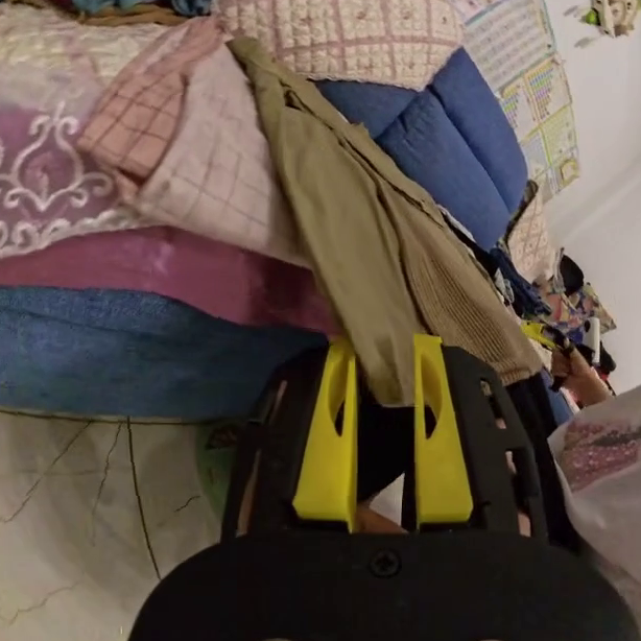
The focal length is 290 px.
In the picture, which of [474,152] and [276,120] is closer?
[276,120]

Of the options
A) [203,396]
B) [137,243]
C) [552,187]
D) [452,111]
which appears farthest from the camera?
[552,187]

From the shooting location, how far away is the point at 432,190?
1656 millimetres

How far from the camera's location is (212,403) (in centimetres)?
81.8

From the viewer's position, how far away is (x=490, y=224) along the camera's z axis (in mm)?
2122

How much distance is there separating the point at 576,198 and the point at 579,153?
3.212 feet

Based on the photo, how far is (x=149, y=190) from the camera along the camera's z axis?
23.4 cm

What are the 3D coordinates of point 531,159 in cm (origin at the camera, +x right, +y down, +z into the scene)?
(236.0, -199.4, 255.2)

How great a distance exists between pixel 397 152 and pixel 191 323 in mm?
1471

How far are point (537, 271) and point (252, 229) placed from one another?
416.1cm

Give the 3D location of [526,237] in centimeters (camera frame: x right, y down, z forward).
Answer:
(220.8, -96.7, 261.0)

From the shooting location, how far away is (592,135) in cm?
224.7

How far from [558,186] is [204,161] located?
4.68m

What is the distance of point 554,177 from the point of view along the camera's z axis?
111.98 inches

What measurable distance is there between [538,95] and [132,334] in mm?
3585

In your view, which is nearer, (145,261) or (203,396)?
(145,261)

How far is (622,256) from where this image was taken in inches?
116.05

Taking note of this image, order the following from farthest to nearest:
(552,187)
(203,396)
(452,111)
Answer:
(552,187)
(452,111)
(203,396)

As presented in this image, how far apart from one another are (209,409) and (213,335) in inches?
16.76

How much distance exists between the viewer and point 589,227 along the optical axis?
3379 millimetres

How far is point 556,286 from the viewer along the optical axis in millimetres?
3244

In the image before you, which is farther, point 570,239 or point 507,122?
point 570,239

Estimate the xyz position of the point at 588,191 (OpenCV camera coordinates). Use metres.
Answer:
(4.110, -2.219, 3.107)
